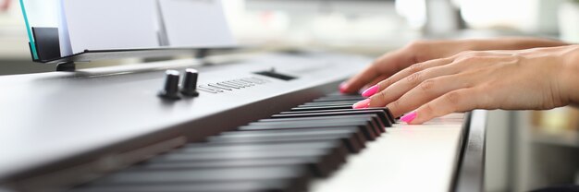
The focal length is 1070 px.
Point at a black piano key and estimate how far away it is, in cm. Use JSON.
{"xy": [212, 151], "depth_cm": 46.9}
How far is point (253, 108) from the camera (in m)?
0.56
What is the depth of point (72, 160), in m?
0.42
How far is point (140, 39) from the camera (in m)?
0.69
